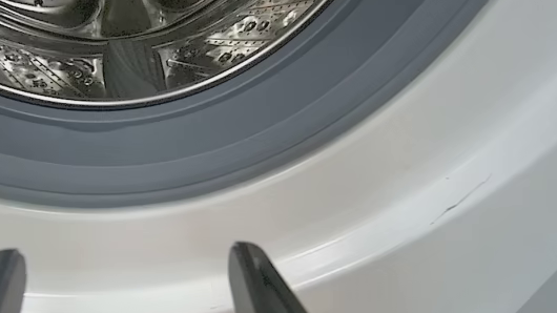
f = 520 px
Operator: is the spot at <138, 18> closer than 100 cm to the camera
(Y/N)
Robot: Y
Operator: The spot at <155, 234> — depth? Report lengths in centimeters.
Robot: 27
Operator: Give me the range from the camera to the spot at <40, 6>. Report lengths in centimeters.
Robot: 50
Operator: Let me know how far beyond the spot at <159, 168> the spot at <266, 49> sits along the viewing direction. Report lengths in centimeters.
Robot: 5
